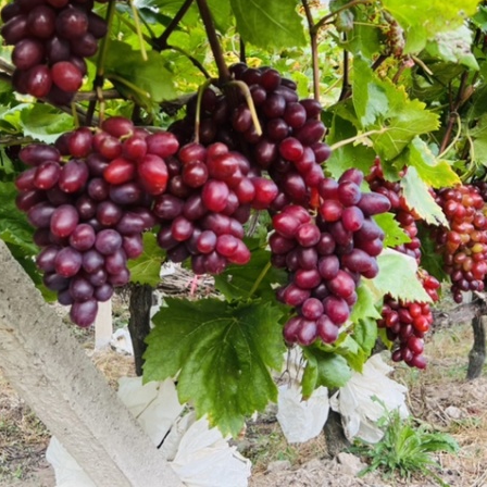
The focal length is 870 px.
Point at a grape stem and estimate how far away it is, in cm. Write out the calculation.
Location: (100, 64)
Edge pixels: (88, 126), (112, 0)
Span in the image = sqrt((112 - 88)^2 + (126 - 0)^2) = 128 px
Physical span: about 11.9 cm
Distance from the camera = focal length * physical span / span in the image = 870 * 11.9 / 128 = 80.9 cm
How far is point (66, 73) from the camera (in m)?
0.694
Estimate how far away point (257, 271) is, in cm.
119.5
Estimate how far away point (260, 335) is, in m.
1.105
